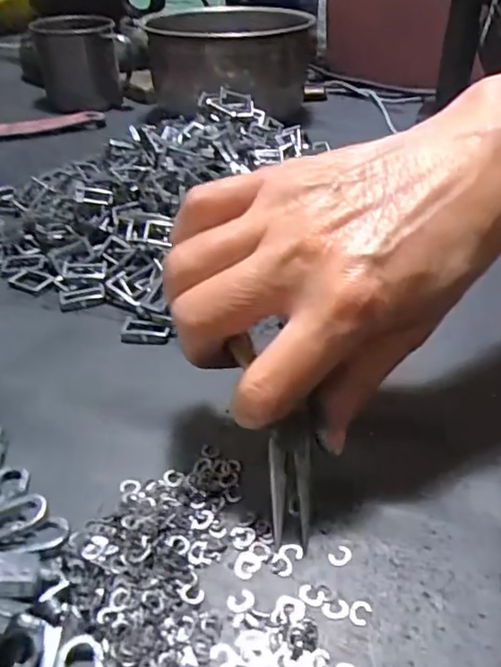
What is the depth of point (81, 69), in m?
0.581
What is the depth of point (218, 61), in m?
0.534
